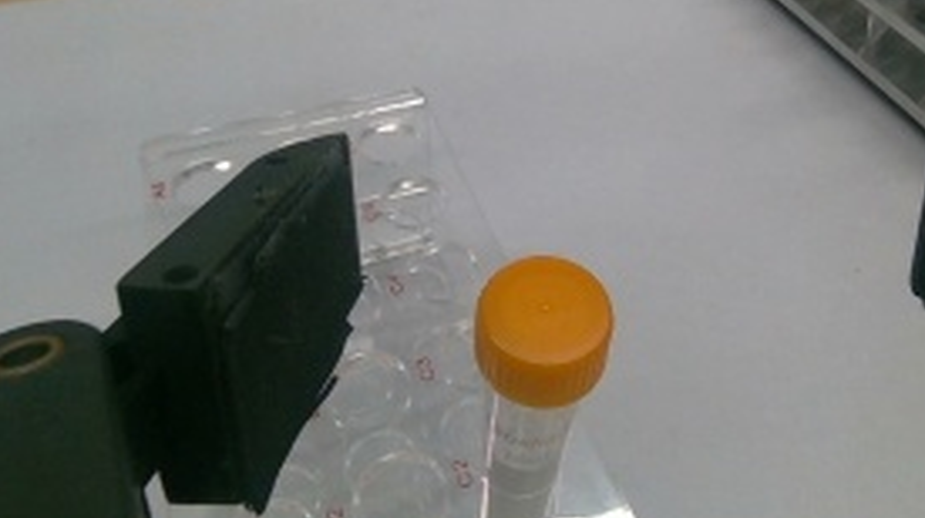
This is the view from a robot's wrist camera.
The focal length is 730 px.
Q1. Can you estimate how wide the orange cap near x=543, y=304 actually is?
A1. Around 2.0 centimeters across.

